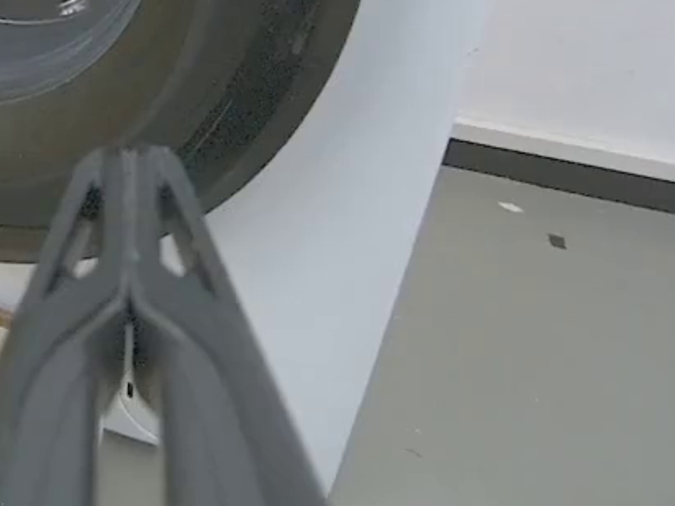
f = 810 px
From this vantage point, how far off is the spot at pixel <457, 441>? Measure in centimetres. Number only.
77.4
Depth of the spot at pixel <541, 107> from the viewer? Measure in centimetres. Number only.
100.1
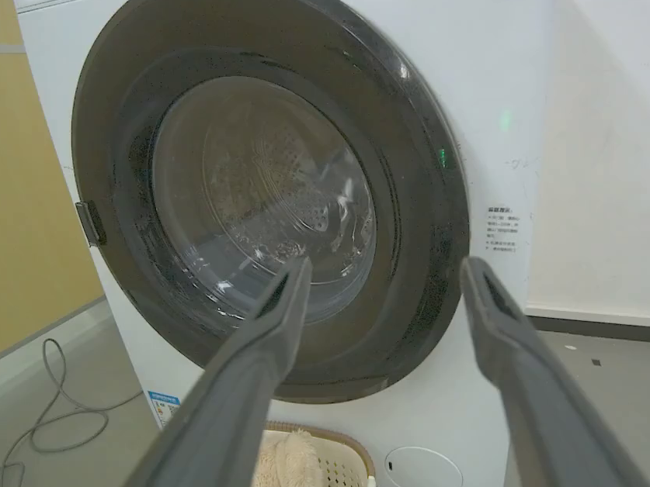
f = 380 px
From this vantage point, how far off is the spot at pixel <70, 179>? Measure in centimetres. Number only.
55.8
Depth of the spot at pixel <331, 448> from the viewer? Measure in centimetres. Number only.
53.0
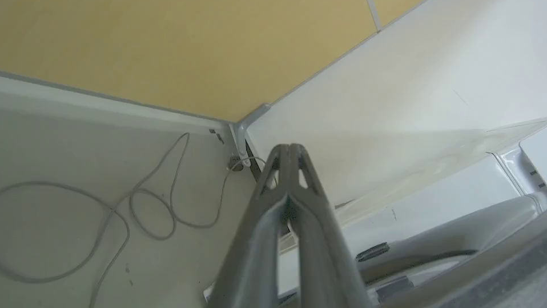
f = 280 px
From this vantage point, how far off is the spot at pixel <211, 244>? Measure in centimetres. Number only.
88.5
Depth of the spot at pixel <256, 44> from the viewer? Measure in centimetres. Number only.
75.2
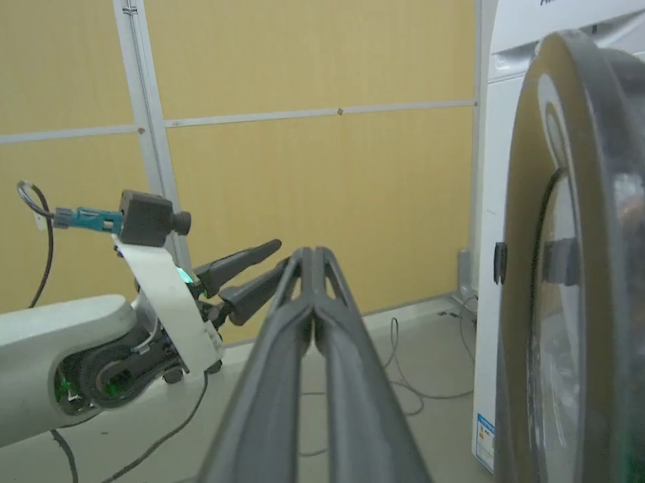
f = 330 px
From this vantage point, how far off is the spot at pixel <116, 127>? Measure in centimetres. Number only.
78.2
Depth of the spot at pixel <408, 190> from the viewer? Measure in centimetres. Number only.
111.2
